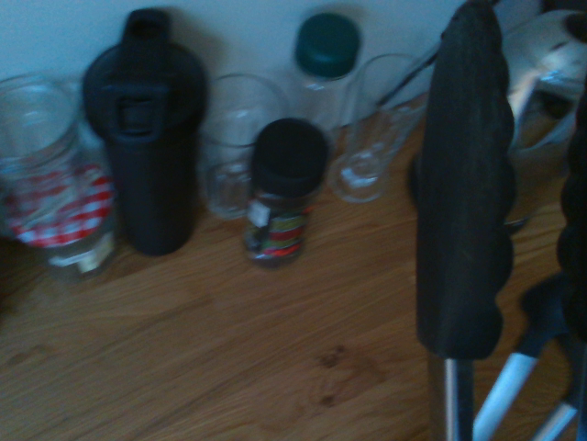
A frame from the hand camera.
Checking: how far is point x=531, y=423 from my camera right now, in millimeters? Digits only. 513
How far into the scene is point x=523, y=218, counting from the camera, in millimeters? Digits only. 582
In this picture, how far from the camera is point x=130, y=74, in millimeters? Digits only. 375
please estimate depth for point x=286, y=412
Measure in millimeters. Digits only. 481
Tell me the distance between the camera and point x=59, y=98. Measure in millimeters. Digits only. 420
Work out how far point x=130, y=74 is from point x=286, y=412. Measure in millimeters. Digits only. 302
